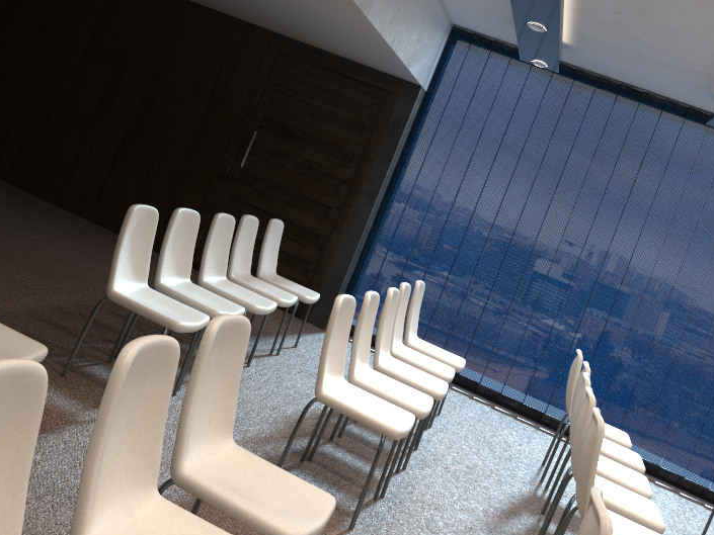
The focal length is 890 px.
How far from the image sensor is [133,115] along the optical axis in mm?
8835

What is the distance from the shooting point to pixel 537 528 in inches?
212

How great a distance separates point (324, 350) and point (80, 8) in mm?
6227

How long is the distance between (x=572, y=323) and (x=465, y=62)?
2.59 m

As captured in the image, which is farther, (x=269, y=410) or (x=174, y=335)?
(x=174, y=335)

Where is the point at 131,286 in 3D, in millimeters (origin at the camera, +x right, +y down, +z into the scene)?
(-1194, 98, 4742)

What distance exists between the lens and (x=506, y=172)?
8.31 m

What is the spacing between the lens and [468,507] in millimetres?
5217

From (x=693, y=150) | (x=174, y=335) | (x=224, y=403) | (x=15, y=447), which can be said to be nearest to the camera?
(x=15, y=447)

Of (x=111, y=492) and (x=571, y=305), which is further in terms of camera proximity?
(x=571, y=305)

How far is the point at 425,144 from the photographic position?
8463 millimetres

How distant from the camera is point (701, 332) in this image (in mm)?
7993

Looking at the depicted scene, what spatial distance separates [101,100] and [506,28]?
164 inches

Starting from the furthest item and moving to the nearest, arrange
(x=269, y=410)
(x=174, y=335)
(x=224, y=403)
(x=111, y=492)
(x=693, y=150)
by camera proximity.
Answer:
(x=693, y=150) > (x=174, y=335) > (x=269, y=410) > (x=224, y=403) > (x=111, y=492)

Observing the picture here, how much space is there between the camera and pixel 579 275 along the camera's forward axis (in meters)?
8.18

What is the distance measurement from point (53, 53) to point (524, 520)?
6.60 metres

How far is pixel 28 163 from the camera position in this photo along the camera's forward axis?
29.8 ft

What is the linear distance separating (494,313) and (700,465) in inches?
82.4

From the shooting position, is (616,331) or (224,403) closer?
(224,403)

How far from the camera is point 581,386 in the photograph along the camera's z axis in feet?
17.4

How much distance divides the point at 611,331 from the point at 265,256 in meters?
3.21

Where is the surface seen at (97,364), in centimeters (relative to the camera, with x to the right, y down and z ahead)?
(-139, 51, 489)

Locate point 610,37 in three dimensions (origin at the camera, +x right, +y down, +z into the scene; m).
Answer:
(1.93, -1.74, 6.63)
